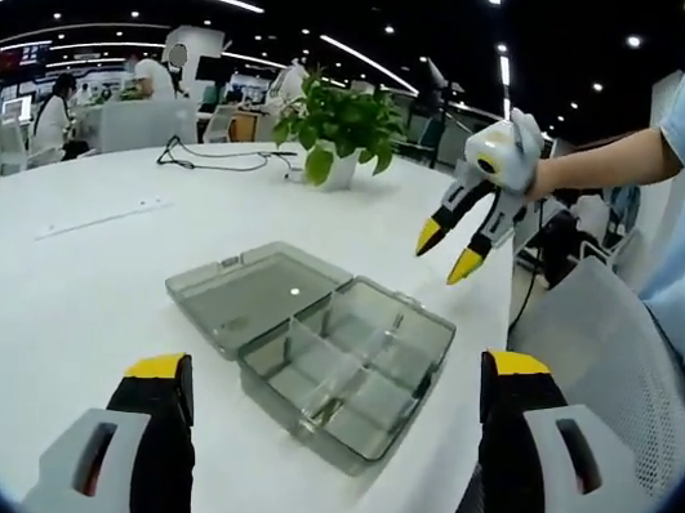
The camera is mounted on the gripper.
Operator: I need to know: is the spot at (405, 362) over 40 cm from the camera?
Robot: No
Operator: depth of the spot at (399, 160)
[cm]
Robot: About 177.8 cm.
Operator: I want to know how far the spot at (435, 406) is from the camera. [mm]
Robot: I'd say 207 mm.
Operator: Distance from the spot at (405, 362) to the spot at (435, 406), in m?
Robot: I get 0.055 m.
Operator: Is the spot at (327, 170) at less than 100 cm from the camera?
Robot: Yes
